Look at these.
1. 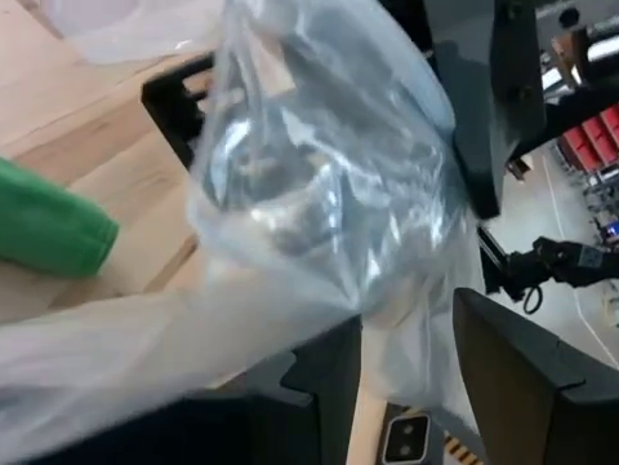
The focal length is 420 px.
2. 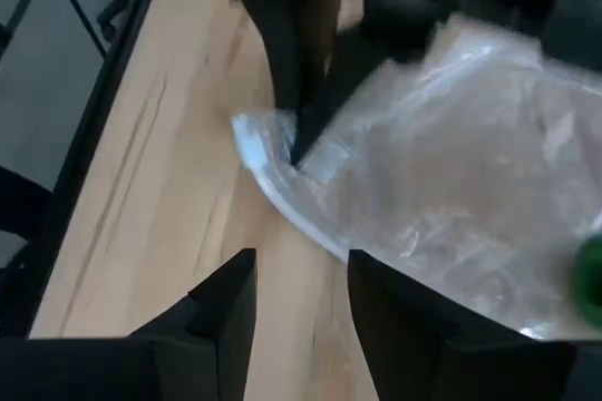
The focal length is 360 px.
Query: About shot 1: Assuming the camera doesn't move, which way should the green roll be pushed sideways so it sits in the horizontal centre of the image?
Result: right
